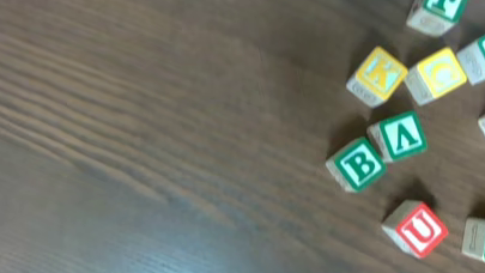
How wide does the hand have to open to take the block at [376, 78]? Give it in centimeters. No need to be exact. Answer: roughly 3 centimeters
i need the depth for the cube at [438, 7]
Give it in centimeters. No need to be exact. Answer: roughly 29 centimeters
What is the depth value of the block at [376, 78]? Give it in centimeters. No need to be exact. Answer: roughly 29 centimeters
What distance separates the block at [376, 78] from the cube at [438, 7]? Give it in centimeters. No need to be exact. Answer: roughly 7 centimeters
